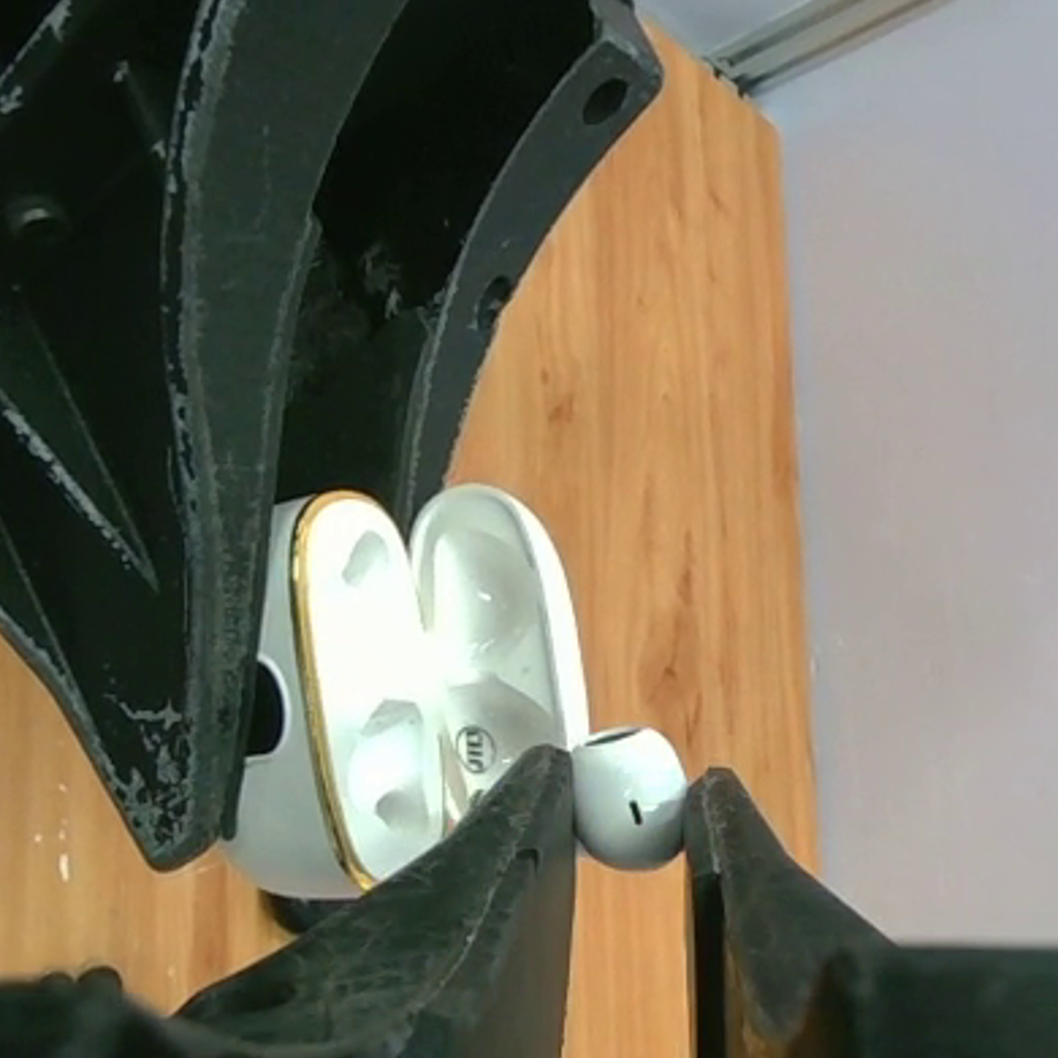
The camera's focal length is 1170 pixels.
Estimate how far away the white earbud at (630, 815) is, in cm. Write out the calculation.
Physical size ≈ 1.7 cm
Edges: (630, 728), (630, 869)
Size in the image = 869 - 728 = 141 px
Distance from the camera = focal length * physical size / size in the image = 1170 * 1.7 / 141 = 14.1 cm
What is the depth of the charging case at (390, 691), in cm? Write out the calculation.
Physical size ≈ 4.3 cm
Edges: (255, 675), (586, 716)
Size in the image = sqrt((586 - 255)^2 + (716 - 675)^2) = 334 px
Distance from the camera = focal length * physical size / size in the image = 1170 * 4.3 / 334 = 15.1 cm
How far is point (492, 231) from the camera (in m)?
0.162
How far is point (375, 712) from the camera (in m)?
0.150
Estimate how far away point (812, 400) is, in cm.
82.0
